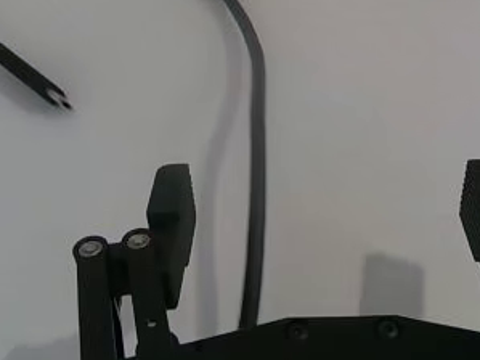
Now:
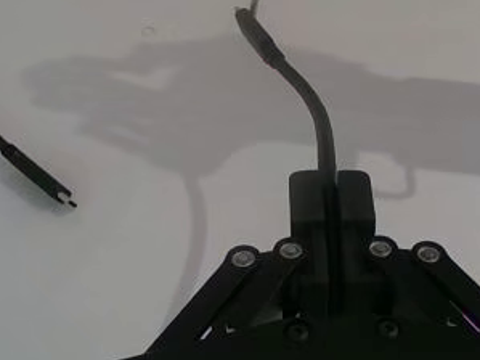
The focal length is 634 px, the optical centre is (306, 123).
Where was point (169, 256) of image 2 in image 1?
[178, 157]
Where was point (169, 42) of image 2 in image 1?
out of view
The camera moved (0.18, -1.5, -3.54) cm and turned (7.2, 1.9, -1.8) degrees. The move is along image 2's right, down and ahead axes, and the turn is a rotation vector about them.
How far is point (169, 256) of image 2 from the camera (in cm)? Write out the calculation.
Match in image 1: (178, 157)
Lens distortion: small
Without the rotation = (178, 157) rotated by (-7.2, -1.9, 1.8) degrees = (152, 234)
Parallax in y = 234 - 256 = -22 px
Pixels from centre = 234 - 123 = 111 px
Depth = (focal length * move down - pixels from centre * move ahead) / parallax = (634 * (-1.5) - 111 * (-3.54)) / (-22) = (-951 - (-392.94)) / (-22) = -558.06 / (-22) = 25.4 cm
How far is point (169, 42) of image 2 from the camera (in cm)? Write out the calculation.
Match in image 1: out of view, so can't triangulate
Estimated depth: about 35.1 cm
